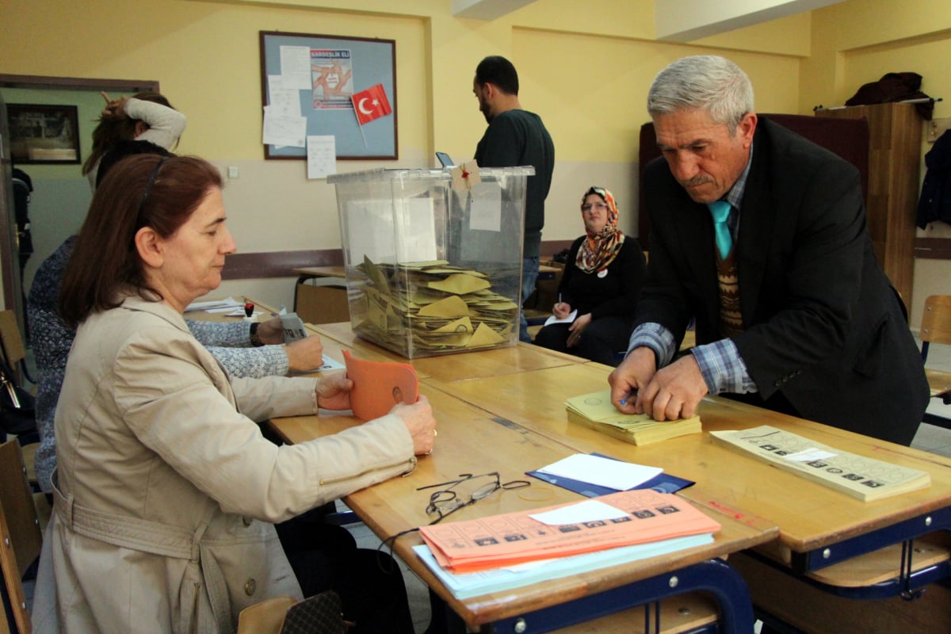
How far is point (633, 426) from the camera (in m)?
1.391
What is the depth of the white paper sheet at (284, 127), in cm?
548.0
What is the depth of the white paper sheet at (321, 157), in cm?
560.9
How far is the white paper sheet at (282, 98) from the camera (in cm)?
544.1
